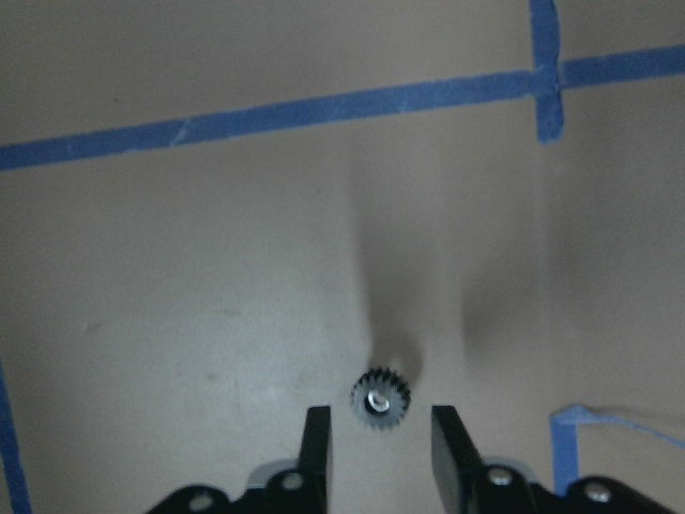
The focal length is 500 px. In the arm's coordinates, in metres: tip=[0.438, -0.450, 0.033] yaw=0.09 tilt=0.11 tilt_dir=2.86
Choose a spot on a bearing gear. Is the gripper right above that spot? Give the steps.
Bearing gear: pixel (381, 398)
Spot straight below the gripper: (383, 398)
Gap right in the picture ≈ -0.001 m
Gap up in the picture ≈ 0.000 m
Picture right, in the arm's axes = (cos(yaw), sin(yaw)) = (cos(0.09), sin(0.09)) = (0.996, 0.090)
Picture up, in the arm's axes = (-sin(yaw), cos(yaw)) = (-0.090, 0.996)
Move = gap right × picture right + gap up × picture up = -0.001 × (0.996, 0.090) + 0.000 × (-0.090, 0.996) = (-0.001, 0.000) m
New position = tip + move = (0.438, -0.450) + (-0.001, 0.000) = (0.437, -0.450) m
Distance to move = √((-0.001)² + 0.000²) = 0.001 m
Lined up (within 0.02 m)? 0.001 < 0.02, so yes
